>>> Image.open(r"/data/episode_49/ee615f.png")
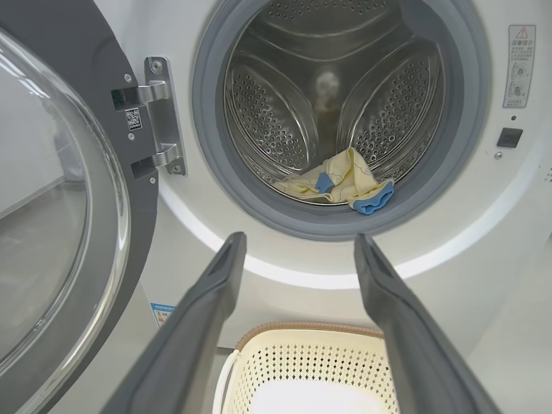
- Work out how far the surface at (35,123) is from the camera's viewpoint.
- 0.197 m
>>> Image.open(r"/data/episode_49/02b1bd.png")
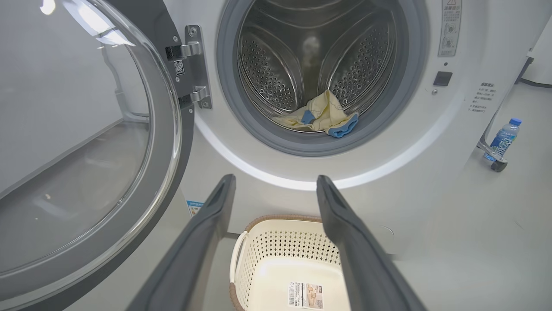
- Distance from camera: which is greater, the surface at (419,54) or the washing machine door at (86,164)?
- the surface at (419,54)
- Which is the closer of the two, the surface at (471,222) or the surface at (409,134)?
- the surface at (409,134)
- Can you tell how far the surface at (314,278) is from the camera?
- 0.504 m
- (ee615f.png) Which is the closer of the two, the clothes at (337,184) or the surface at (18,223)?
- the surface at (18,223)
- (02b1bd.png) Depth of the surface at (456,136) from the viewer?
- 0.339 m
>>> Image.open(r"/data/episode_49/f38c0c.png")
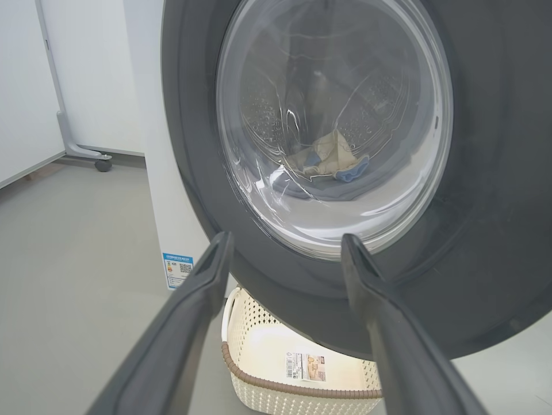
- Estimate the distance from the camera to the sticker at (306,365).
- 0.547 m
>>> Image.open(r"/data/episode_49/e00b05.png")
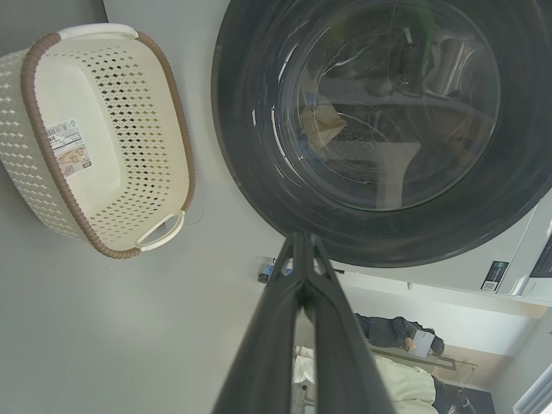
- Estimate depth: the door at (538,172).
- 0.300 m
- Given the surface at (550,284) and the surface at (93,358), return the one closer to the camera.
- the surface at (550,284)
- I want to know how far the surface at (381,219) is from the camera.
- 0.443 m
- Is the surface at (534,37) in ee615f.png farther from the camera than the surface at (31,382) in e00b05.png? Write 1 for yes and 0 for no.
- 0
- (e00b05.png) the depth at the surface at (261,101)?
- 0.429 m
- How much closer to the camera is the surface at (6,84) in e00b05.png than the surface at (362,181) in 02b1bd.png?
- 0.162 m
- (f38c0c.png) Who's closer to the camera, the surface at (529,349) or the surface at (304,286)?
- the surface at (304,286)
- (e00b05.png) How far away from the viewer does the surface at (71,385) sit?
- 0.518 m
